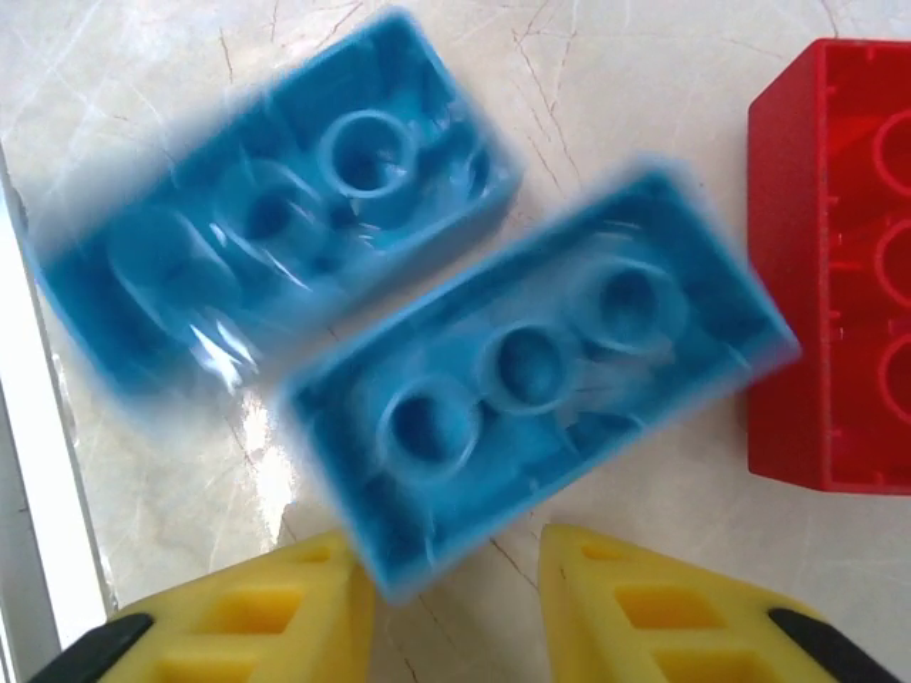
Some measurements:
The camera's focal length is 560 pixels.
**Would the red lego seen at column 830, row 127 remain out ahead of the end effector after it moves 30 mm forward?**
no

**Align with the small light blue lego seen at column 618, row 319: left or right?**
right

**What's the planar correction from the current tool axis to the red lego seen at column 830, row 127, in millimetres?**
right by 54 mm and up by 65 mm

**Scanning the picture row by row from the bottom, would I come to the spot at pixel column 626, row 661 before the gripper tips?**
yes

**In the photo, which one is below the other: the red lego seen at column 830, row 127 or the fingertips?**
the fingertips

